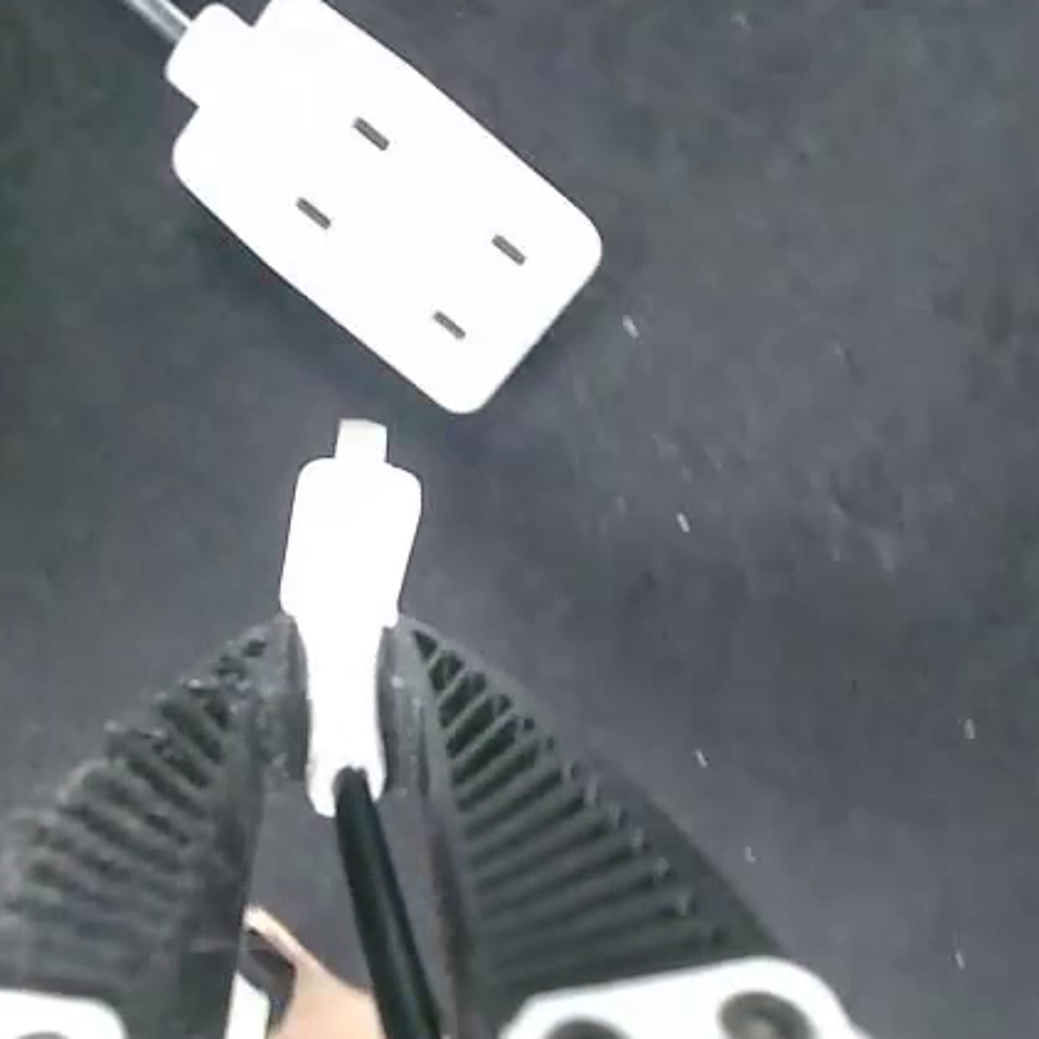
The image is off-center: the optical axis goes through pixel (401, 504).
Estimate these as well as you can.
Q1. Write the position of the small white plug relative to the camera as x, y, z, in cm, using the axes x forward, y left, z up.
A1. 14.3, 0.6, -0.6

